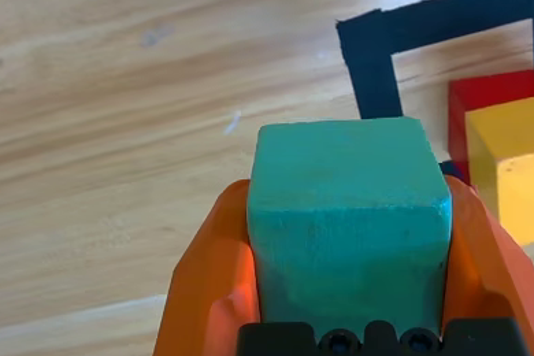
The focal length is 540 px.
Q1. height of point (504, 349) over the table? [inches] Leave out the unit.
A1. 7.1

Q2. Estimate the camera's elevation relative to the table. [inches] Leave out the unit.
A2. 9.0

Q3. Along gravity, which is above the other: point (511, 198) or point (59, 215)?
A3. point (511, 198)

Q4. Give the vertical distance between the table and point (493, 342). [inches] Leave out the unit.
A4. 7.1

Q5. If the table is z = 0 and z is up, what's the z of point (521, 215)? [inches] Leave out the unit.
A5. 3.1

